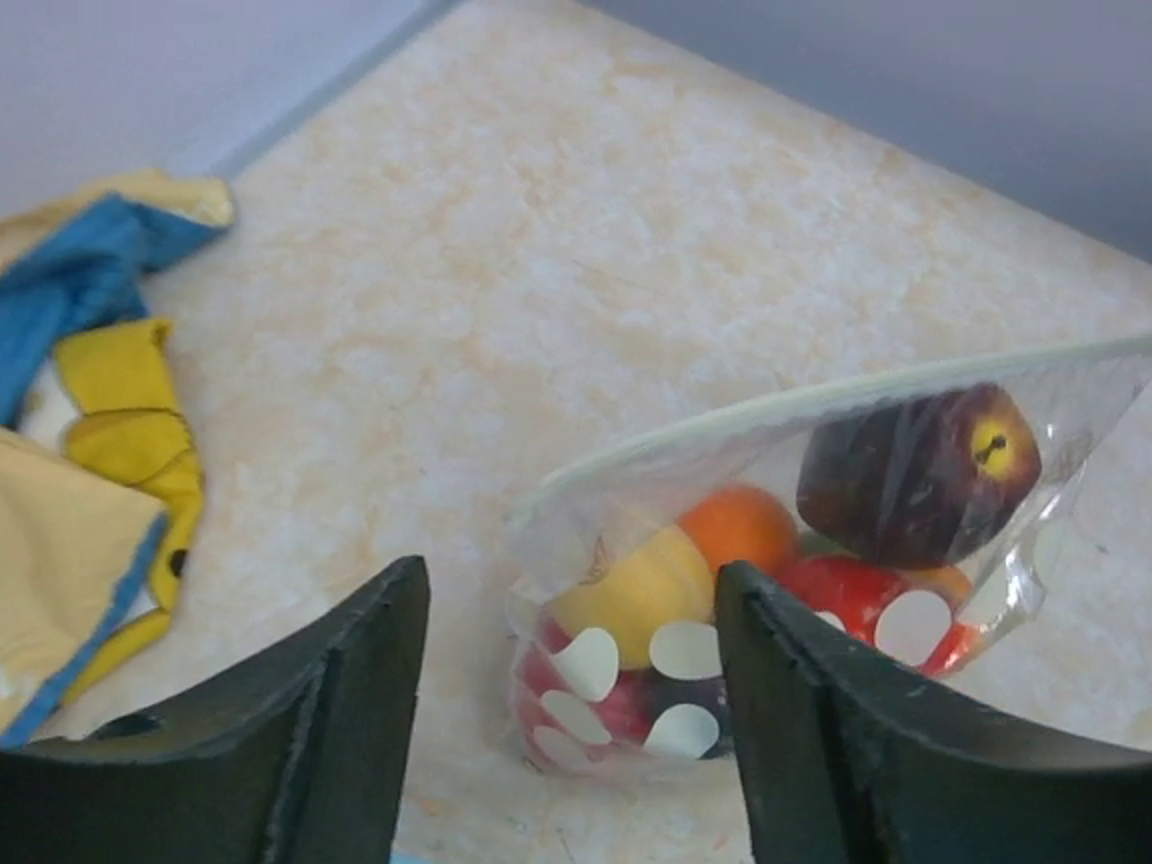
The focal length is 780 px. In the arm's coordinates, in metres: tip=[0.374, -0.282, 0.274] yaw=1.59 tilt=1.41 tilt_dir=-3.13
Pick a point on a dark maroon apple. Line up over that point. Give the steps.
Dark maroon apple: at (911, 485)
Going straight down, the gripper lands at: (539, 798)
Gap right in the image ≈ 0.119 m
Gap up in the image ≈ 0.076 m
Image right, in the arm's axes = (cos(yaw), sin(yaw)) = (cos(1.59), sin(1.59)) = (-0.019, 1.000)
Image up, in the arm's axes = (-sin(yaw), cos(yaw)) = (-1.000, -0.019)
Move = gap right × image right + gap up × image up = 0.119 × (-0.019, 1.000) + 0.076 × (-1.000, -0.019) = (-0.078, 0.118) m
Target = tip + move = (0.374, -0.282) + (-0.078, 0.118) = (0.296, -0.164) m
Length of the move = √((-0.078)² + 0.118²) = 0.141 m
Already lined up (within 0.02 m)? 0.141 ≥ 0.02, so no
